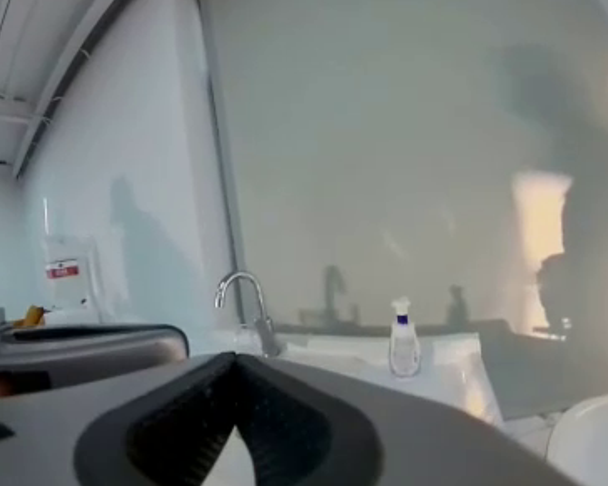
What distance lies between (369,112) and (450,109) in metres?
0.217

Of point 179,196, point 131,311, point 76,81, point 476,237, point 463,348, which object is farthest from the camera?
point 76,81

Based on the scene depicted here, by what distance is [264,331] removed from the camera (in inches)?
23.57

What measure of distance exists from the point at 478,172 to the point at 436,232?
7.36 inches

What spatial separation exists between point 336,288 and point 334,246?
12.5 cm

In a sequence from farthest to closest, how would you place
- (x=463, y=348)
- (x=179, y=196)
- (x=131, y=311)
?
(x=131, y=311) → (x=179, y=196) → (x=463, y=348)

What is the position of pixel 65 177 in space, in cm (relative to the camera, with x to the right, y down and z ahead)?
(-172.7, -48.7, 131.2)

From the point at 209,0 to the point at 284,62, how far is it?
0.639 m

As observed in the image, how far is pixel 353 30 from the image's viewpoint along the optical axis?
66.5 cm

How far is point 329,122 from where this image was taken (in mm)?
731

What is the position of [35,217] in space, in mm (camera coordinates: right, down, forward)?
(-2957, -269, 1838)

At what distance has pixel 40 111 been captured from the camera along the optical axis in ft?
4.385

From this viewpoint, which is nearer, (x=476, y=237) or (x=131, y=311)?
(x=476, y=237)

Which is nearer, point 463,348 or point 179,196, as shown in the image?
point 463,348

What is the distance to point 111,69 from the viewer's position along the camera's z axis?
97.6cm

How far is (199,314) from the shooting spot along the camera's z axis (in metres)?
0.822

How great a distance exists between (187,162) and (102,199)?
28.25 inches

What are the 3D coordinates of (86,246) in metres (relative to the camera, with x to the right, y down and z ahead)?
(-1.282, 0.029, 1.153)

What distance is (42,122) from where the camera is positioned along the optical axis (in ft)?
5.116

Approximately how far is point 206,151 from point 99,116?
35.46 inches

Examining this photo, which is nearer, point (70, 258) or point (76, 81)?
point (70, 258)

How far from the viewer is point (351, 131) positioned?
0.710m

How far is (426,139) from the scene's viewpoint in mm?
638
